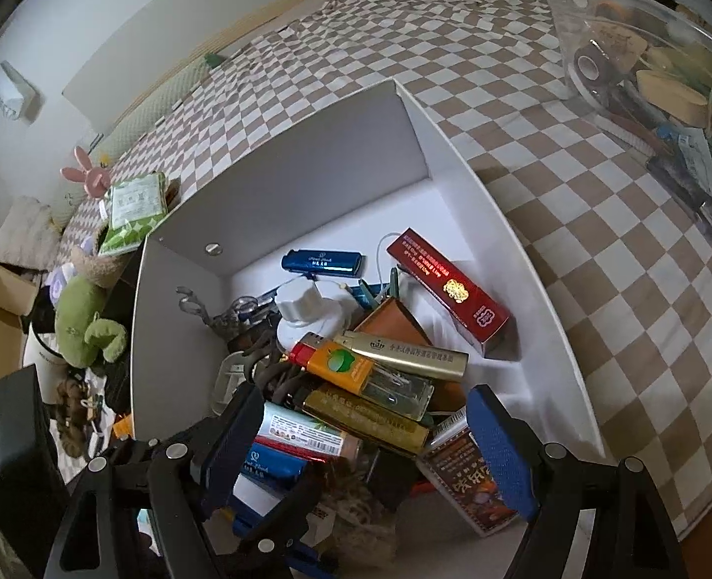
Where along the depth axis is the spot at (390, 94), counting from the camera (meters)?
0.193 m
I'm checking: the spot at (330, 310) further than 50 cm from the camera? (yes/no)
no
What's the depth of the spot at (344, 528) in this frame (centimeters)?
14.4 cm
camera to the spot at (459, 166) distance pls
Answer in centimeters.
14.4 cm
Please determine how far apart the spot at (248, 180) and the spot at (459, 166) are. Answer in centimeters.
17.1 cm
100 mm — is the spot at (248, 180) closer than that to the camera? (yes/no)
no
